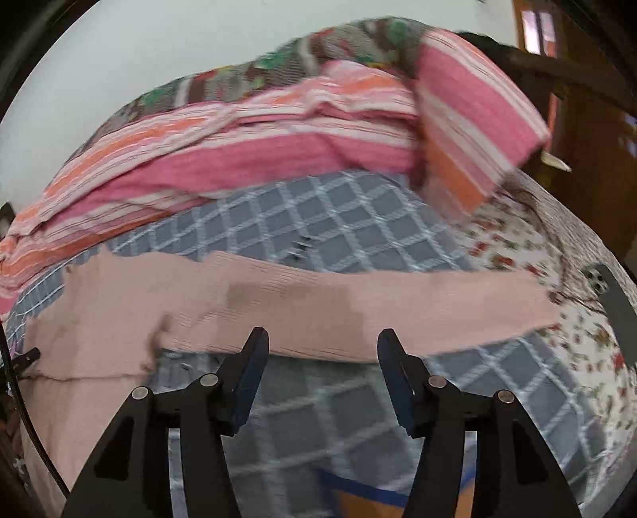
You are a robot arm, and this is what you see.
(1) How far does the spot at (164, 378) lie from the point of view of this shot? Answer in centimetres.
Solution: 16 cm.
(2) Which is closer to where the photo was taken from, the sweater @ (358, 307) or the spot at (335, 214)?
Solution: The sweater @ (358, 307).
(3) What's the distance from my viewpoint to the bed @ (318, 216)? Answer in centimetres.
Solution: 29 cm.
(4) Depth of the sheet @ (319, 235) from the viewer? Answer in centimetres.
Solution: 27 cm.
